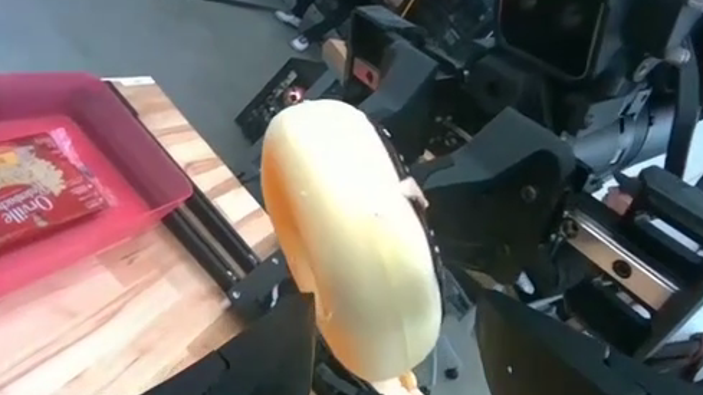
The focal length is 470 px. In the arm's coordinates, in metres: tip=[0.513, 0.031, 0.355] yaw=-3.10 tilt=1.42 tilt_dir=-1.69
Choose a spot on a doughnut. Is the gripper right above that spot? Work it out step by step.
Doughnut: at (354, 240)
Where the gripper would land: (402, 311)
Offset right in the image ~ -0.019 m
Offset up in the image ~ 0.008 m
Image right, in the arm's axes = (cos(yaw), sin(yaw)) = (cos(-3.10), sin(-3.10)) = (-0.999, -0.042)
Image up, in the arm's axes = (-sin(yaw), cos(yaw)) = (0.042, -0.999)
Move = offset right * image right + offset up * image up = -0.019 * (-0.999, -0.042) + 0.008 * (0.042, -0.999) = (0.019, -0.007) m
Goal = tip + move = (0.513, 0.031) + (0.019, -0.007) = (0.532, 0.024) m
Length of the move = sqrt(0.019**2 + (-0.007)**2) = 0.02025 m
Lined up (within 0.02 m)? 0.02025 >= 0.02, so no
